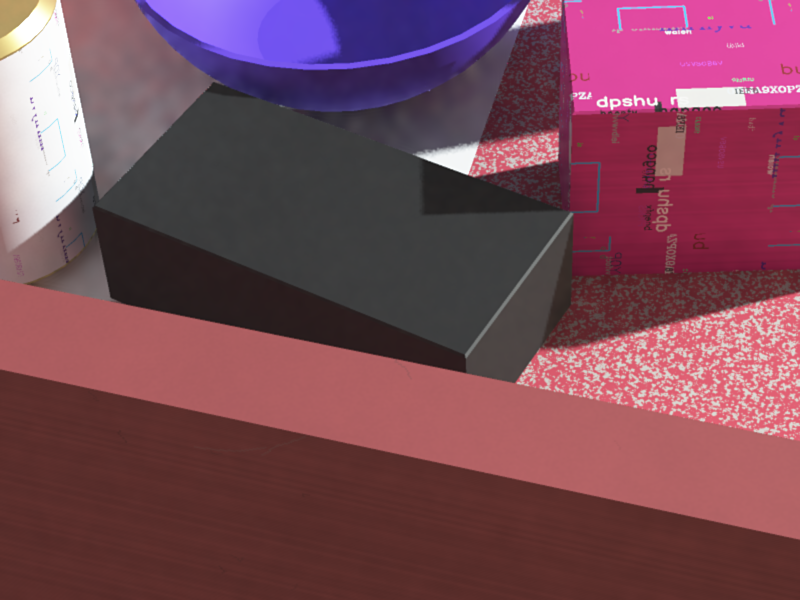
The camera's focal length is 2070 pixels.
Input: Is the point at (x=628, y=525) located more distant from the camera compared to the box near (x=334, y=241)?
Output: no
Input: How far is the point at (x=202, y=37) from where the picture was taken? I need it in inches. No need to be exact. Just the number.
Output: 33
Input: Depth to the point at (x=464, y=403), please. I need it in inches. No need to be exact. Just the number.
Output: 14
Input: please estimate depth for the point at (x=150, y=149)
I need it in inches. No need to be exact. Just the number.
Output: 29
Input: What's the camera depth reading for the point at (x=228, y=77)? I need it in inches. No need to be exact. Just the number.
Output: 30
Input: Let me know the depth of the point at (x=707, y=22). I need it in inches. No need to be exact. Just the number.
Output: 28
Input: Please give distance of the point at (x=228, y=77) from the box near (x=334, y=241). I need it in inches. No need to be exact. Just the number.
Output: 4
Input: The point at (x=496, y=553): less than 20 inches from camera?
Output: yes
